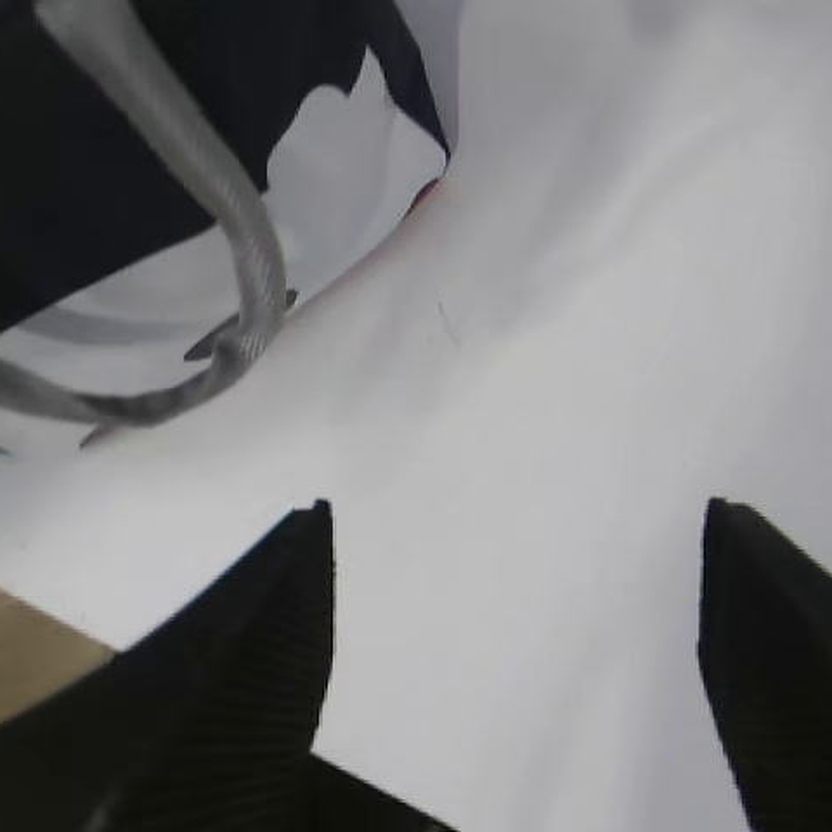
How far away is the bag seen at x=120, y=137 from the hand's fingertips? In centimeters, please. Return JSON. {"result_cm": 18.5}
